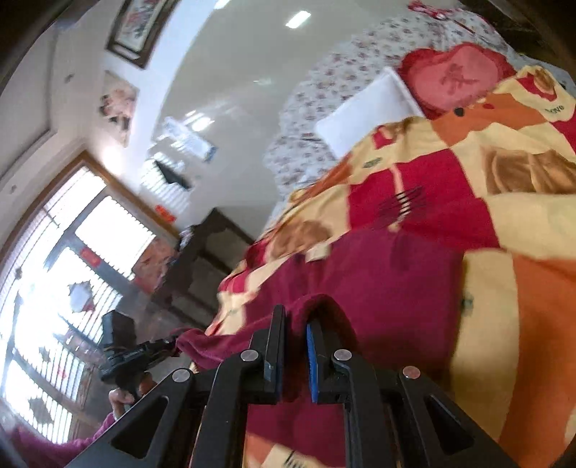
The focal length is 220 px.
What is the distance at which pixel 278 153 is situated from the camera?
988 mm

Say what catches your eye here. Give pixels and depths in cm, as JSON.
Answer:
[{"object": "dark cabinet", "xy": [205, 266], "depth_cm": 257.6}]

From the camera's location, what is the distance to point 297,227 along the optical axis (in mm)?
531

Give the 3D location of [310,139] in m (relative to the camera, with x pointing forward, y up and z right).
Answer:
(0.870, 0.503, 0.090)

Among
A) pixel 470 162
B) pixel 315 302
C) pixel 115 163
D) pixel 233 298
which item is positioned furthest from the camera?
pixel 115 163

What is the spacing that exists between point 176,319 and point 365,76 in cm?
262.7

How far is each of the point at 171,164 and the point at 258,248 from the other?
59.23 inches

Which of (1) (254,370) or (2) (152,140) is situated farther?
(2) (152,140)

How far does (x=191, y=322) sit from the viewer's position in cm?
218.7

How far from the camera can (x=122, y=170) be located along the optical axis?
6.205ft

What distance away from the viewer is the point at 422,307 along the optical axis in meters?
0.175

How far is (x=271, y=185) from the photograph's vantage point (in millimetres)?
1557

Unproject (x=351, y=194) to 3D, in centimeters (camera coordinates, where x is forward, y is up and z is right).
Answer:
(46.2, 13.4, 13.5)

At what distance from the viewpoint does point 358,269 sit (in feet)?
0.885

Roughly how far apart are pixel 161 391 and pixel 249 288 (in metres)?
0.482

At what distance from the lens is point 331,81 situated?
2.175ft

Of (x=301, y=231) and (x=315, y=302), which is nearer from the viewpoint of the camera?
(x=315, y=302)

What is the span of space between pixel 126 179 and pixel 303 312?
9.322 feet
